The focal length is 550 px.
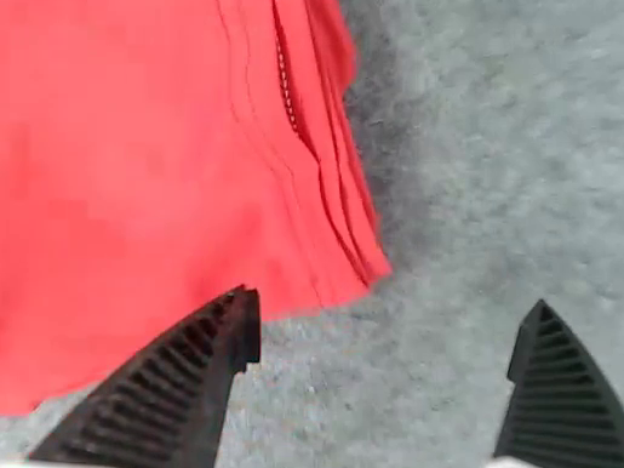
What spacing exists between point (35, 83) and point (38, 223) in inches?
1.87

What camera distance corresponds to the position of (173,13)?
169 mm

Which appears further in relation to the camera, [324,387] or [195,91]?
[324,387]

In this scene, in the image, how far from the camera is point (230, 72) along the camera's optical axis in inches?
6.58

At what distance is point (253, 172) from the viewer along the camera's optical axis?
0.178 meters

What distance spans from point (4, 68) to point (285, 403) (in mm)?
160

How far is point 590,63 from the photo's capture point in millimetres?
200

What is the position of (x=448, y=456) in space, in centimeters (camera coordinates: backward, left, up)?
(-23.3, -5.7, -9.3)

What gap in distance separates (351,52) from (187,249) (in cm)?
8.6

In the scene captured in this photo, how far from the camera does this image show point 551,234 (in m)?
0.214

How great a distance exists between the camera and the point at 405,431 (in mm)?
230

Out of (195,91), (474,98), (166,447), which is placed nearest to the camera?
(166,447)

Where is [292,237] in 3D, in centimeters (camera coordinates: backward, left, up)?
(-18.3, 0.6, -0.1)

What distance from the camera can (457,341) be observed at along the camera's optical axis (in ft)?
0.730

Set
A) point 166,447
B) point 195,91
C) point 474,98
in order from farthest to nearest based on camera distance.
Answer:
point 474,98 > point 195,91 > point 166,447

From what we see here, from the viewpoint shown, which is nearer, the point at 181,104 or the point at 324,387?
the point at 181,104

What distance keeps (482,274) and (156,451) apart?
16.2cm

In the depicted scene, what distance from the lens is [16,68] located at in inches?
7.03

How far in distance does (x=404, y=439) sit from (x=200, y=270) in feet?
0.371

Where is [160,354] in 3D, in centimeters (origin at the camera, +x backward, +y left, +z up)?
(-10.4, 2.9, -2.3)

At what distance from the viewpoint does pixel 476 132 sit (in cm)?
20.4

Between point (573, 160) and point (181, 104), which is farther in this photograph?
point (573, 160)

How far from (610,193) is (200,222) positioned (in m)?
0.152
